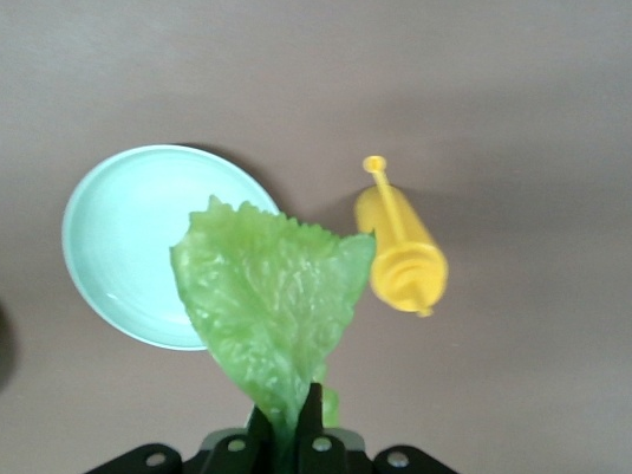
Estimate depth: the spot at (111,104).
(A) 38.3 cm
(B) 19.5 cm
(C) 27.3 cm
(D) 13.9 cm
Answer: A
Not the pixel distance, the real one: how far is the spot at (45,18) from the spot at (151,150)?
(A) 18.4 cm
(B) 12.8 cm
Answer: B
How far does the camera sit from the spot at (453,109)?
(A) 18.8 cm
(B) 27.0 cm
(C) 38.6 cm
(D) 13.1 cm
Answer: C
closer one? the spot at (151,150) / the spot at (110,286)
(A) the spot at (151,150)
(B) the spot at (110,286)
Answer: A
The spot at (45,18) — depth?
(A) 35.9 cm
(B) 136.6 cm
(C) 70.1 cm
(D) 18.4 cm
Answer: A
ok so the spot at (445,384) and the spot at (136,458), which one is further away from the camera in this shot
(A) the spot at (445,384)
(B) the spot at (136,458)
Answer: A
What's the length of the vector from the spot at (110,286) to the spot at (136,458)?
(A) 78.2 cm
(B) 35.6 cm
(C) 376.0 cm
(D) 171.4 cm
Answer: B
